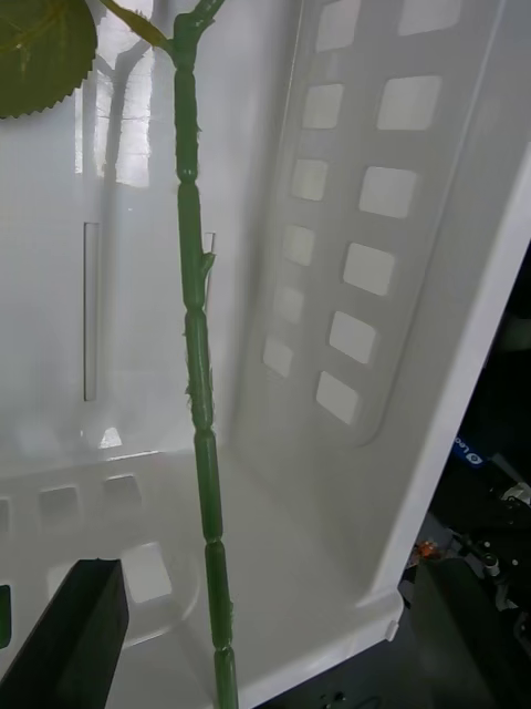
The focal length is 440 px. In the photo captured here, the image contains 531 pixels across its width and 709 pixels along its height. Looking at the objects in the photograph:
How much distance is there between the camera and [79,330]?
0.575 ft

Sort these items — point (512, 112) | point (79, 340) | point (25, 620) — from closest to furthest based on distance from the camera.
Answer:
point (512, 112) < point (25, 620) < point (79, 340)

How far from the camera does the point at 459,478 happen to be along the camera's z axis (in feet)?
1.34

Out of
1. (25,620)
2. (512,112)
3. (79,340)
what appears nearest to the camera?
(512,112)

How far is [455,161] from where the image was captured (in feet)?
0.41

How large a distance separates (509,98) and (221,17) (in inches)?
4.08

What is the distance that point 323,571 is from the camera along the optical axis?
0.556 ft

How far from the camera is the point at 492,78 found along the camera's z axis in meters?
0.11

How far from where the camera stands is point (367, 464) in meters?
0.16

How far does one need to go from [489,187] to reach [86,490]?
0.19m

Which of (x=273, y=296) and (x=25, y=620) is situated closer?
(x=25, y=620)

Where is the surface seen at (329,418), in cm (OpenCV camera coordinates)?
(2.8, 2.5, 17.7)

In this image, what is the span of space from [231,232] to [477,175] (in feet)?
0.32

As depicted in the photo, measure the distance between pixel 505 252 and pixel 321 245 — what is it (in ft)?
0.23

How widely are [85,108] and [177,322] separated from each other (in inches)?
3.40

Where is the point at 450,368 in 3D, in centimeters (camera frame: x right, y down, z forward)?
(5.8, 0.4, 13.1)

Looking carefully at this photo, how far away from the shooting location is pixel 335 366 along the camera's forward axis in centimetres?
17.1

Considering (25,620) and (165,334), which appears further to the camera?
(165,334)

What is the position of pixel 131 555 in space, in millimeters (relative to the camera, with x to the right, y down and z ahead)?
(-49, 76, 165)

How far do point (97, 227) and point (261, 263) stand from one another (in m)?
0.07

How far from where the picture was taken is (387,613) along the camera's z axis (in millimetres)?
161

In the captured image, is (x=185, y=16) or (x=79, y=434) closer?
(x=185, y=16)

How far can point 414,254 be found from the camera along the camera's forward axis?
13.9 cm
